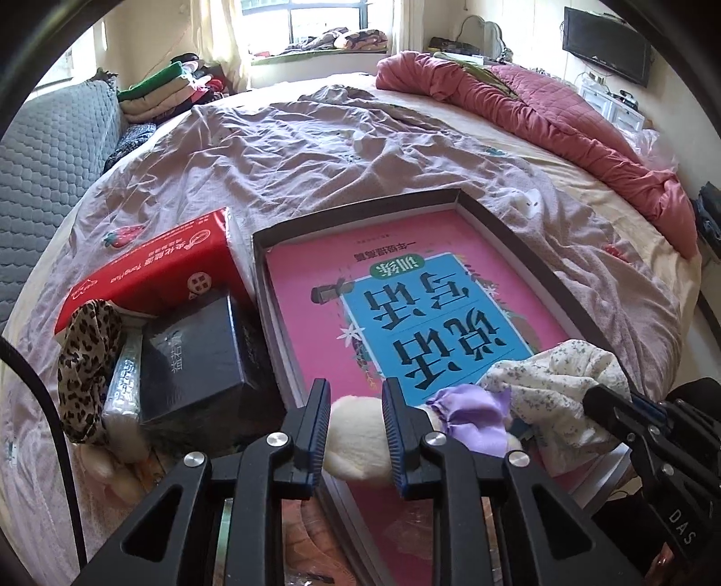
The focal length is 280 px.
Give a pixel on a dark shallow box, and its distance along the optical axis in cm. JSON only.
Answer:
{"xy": [361, 212], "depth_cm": 25.4}

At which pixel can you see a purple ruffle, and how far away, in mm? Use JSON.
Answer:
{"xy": [473, 410], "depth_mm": 121}

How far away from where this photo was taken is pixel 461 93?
0.65 metres

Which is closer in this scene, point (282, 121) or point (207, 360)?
point (207, 360)

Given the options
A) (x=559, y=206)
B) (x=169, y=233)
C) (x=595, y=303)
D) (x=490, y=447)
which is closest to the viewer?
(x=490, y=447)

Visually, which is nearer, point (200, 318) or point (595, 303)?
point (200, 318)

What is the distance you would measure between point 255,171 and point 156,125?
4.778 ft

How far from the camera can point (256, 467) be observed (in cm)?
6.4

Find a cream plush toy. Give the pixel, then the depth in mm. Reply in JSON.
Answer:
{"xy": [356, 446], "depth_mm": 113}

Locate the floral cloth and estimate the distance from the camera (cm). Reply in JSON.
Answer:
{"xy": [550, 388], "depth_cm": 11.5}

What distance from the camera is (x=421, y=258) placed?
242 millimetres

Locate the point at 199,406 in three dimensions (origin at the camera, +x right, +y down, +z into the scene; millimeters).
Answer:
(-78, 45, 116)

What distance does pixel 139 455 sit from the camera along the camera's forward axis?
0.12 m

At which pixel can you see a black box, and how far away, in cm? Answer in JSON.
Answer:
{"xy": [194, 356], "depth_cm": 12.9}

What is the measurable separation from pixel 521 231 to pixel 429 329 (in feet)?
0.56

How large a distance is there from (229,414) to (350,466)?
0.07 m

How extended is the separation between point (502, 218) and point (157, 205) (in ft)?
1.70

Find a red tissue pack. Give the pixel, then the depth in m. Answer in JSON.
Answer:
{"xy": [158, 266], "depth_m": 0.144}

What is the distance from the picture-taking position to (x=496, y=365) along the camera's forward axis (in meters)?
0.14

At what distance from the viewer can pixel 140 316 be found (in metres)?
0.15

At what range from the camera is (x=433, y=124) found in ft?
1.68

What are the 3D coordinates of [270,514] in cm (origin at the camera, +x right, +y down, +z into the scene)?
(-2.0, 4.6, 5.0)

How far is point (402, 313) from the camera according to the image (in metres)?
0.21
